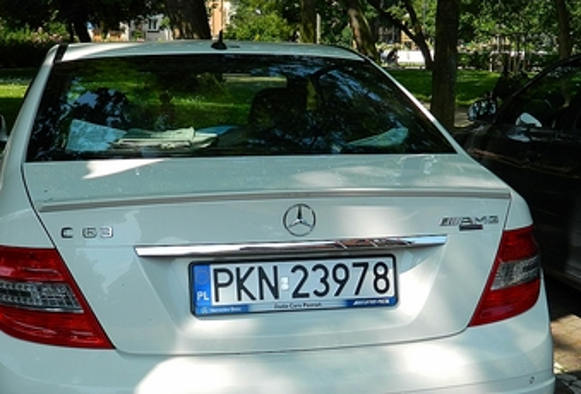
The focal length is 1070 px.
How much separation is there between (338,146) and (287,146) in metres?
0.20

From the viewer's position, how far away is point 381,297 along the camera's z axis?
3.37 meters

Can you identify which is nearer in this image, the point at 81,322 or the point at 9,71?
the point at 81,322

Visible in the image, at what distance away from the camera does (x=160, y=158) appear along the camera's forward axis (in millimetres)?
3771

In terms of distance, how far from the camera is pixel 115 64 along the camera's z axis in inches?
180

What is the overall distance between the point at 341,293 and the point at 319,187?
34 centimetres

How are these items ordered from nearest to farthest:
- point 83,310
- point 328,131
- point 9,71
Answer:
point 83,310
point 328,131
point 9,71

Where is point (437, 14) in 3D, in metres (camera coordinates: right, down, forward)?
(1.61, -1.99, 11.75)

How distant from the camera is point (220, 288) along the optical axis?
324 cm

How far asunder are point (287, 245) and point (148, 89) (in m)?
1.42

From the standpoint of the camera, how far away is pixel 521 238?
11.8 ft

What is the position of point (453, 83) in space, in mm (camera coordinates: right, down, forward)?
(1772, -1240, 11698)

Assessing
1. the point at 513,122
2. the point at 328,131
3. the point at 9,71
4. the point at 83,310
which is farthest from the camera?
the point at 9,71

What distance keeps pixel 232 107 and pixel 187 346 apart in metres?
1.47

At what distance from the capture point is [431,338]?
339 cm

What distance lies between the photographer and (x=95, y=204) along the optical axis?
10.6 ft

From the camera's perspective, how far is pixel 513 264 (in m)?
3.56

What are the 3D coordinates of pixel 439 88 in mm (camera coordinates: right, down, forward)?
(1618, -1180, 11655)

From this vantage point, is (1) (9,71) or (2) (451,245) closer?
(2) (451,245)

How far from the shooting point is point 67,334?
319 centimetres

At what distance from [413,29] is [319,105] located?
35158mm

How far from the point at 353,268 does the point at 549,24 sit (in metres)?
52.5

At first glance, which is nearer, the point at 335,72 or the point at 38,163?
the point at 38,163
